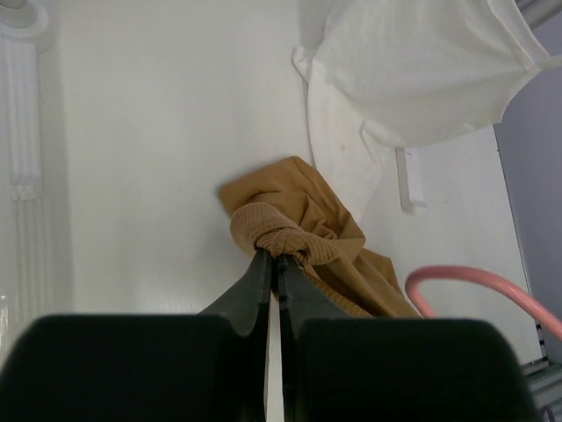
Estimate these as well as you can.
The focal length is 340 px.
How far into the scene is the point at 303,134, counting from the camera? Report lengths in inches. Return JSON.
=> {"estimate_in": 18.9}
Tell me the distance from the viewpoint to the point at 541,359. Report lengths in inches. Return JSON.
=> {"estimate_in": 24.9}
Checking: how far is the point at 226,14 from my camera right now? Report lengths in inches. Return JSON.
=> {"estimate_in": 18.2}
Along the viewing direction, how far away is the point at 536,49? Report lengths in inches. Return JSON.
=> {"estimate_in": 12.8}
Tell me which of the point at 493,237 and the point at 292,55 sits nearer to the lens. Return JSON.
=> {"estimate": "point at 292,55"}
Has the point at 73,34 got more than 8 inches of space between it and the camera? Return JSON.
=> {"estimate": true}
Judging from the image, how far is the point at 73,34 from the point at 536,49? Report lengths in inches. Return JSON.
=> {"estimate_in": 18.9}
